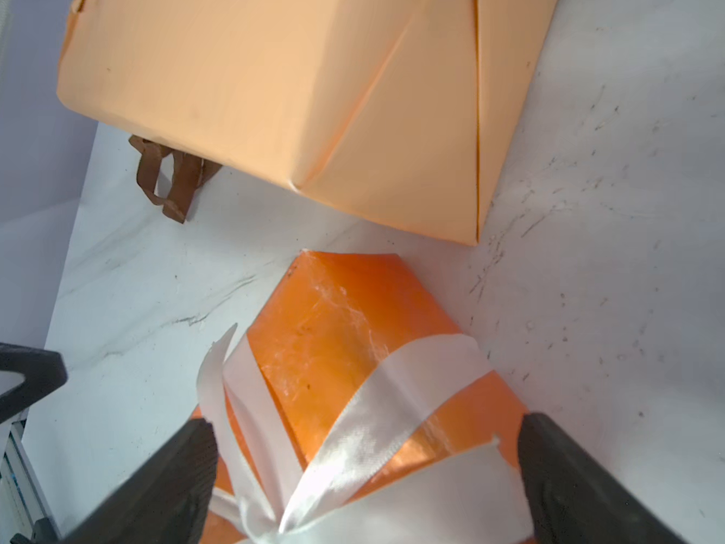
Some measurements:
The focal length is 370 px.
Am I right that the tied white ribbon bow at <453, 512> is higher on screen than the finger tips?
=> No.
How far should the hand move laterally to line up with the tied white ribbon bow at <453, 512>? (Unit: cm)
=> Right: 2.4 cm.
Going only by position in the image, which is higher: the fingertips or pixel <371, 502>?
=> The fingertips.
